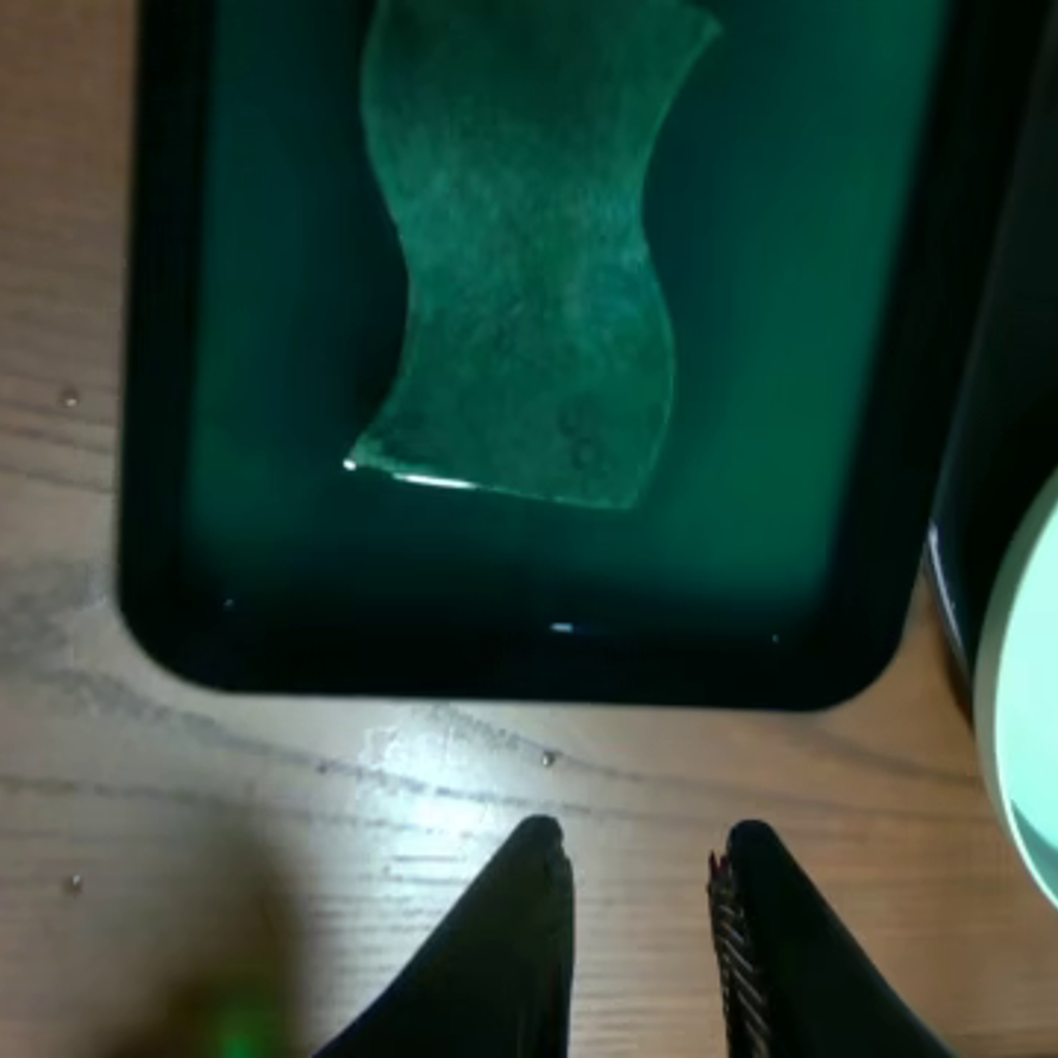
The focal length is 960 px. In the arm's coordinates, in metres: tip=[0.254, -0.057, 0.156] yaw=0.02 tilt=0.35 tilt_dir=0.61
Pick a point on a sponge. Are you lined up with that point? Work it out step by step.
Sponge: at (521, 265)
Where the gripper would land: (457, 500)
Error right in the image ≈ 0.013 m
Error up in the image ≈ 0.059 m
Image right, in the arm's axes = (cos(yaw), sin(yaw)) = (cos(0.02), sin(0.02)) = (1.000, 0.020)
Image up, in the arm's axes = (-sin(yaw), cos(yaw)) = (-0.020, 1.000)
Move = error right × image right + error up × image up = 0.013 × (1.000, 0.020) + 0.059 × (-0.020, 1.000) = (0.012, 0.059) m
New position = tip + move = (0.254, -0.057) + (0.012, 0.059) = (0.266, 0.002) m
Length of the move = √(0.012² + 0.059²) = 0.060 m
Lined up (within 0.02 m)? 0.060 ≥ 0.02, so no
